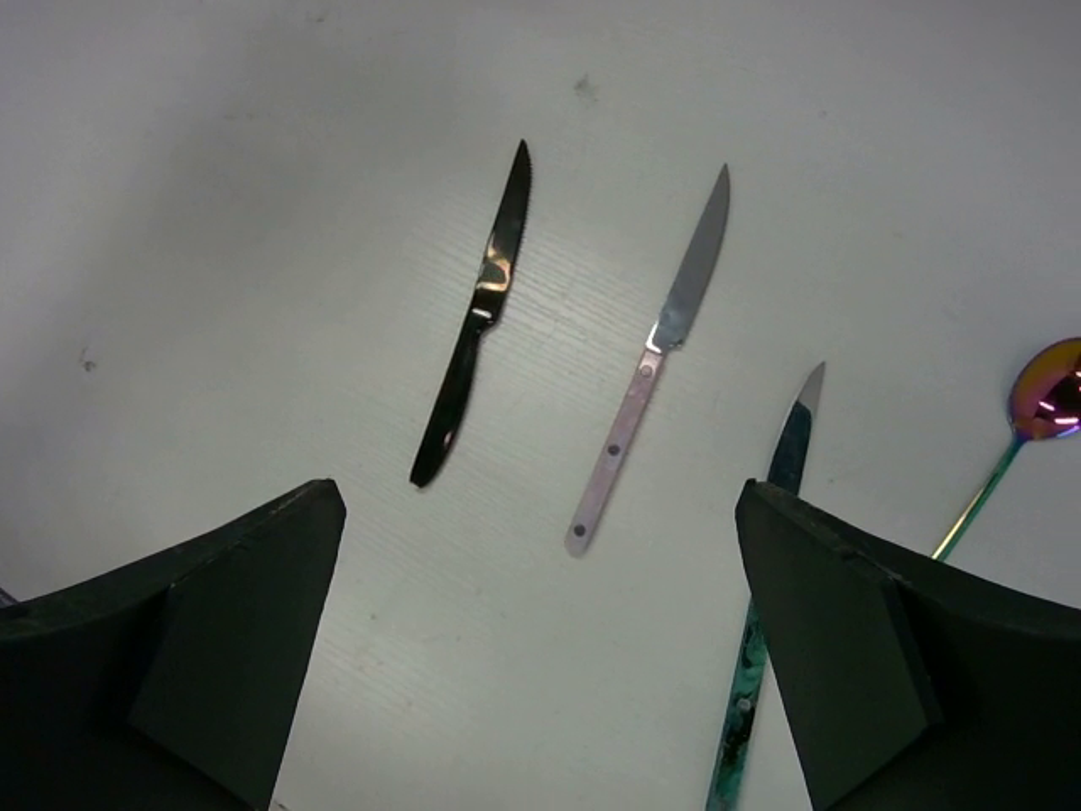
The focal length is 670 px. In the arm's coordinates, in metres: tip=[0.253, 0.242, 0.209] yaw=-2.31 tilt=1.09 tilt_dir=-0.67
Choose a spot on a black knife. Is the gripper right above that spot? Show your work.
Black knife: pixel (473, 330)
Spot straight below the gripper: (595, 530)
Offset right in the picture ≈ -0.066 m
Offset up in the picture ≈ 0.113 m
Picture right, in the arm's axes = (cos(yaw), sin(yaw)) = (cos(-2.31), sin(-2.31)) = (-0.674, -0.739)
Picture up, in the arm's axes = (-sin(yaw), cos(yaw)) = (0.739, -0.674)
Move = offset right × picture right + offset up × picture up = -0.066 × (-0.674, -0.739) + 0.113 × (0.739, -0.674) = (0.128, -0.027) m
Target = tip + move = (0.253, 0.242) + (0.128, -0.027) = (0.381, 0.215) m
Length of the move = √(0.128² + (-0.027)²) = 0.131 m
Lined up (within 0.02 m)? 0.131 ≥ 0.02, so no
